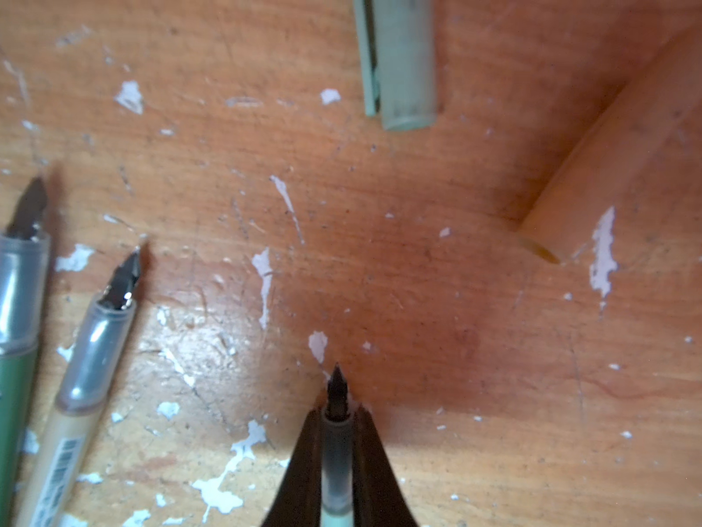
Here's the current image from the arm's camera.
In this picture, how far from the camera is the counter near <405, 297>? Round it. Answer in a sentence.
The camera depth at the counter near <405, 297> is 9 centimeters.
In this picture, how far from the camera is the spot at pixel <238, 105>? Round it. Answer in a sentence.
Relative to the camera, the spot at pixel <238, 105> sits at a depth of 7 centimeters.
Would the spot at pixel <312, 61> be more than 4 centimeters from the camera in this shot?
yep
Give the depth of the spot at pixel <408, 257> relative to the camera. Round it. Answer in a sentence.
As far as I can tell, the spot at pixel <408, 257> is 9 centimeters from the camera.
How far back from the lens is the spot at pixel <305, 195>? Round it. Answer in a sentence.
The distance from the camera to the spot at pixel <305, 195> is 8 centimeters.
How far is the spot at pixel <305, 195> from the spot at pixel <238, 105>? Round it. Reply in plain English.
Straight-line distance, the spot at pixel <305, 195> to the spot at pixel <238, 105>: 3 centimeters.
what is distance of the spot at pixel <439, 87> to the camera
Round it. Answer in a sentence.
The camera sees the spot at pixel <439, 87> at a depth of 8 centimeters.
